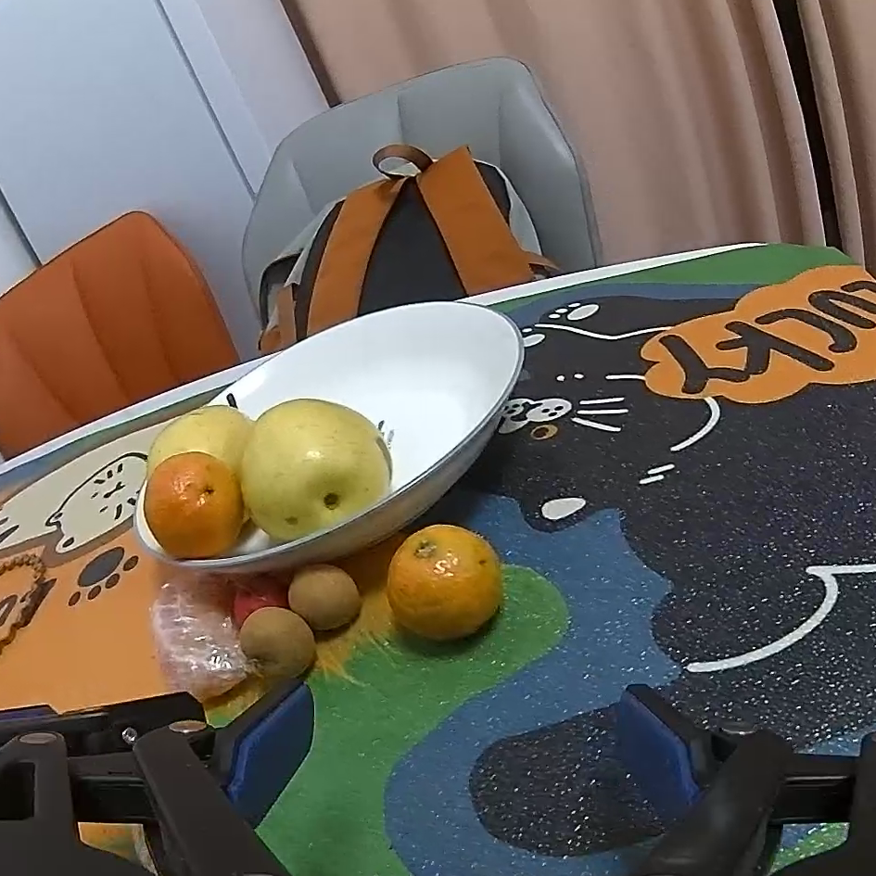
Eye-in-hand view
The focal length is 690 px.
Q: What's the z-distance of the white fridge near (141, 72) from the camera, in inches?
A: 33.6 in
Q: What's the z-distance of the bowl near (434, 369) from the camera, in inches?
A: 14.0 in
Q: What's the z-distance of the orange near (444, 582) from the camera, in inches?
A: 8.5 in
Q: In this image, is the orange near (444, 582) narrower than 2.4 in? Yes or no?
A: yes
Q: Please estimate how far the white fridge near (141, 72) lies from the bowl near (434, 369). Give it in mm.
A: 966 mm
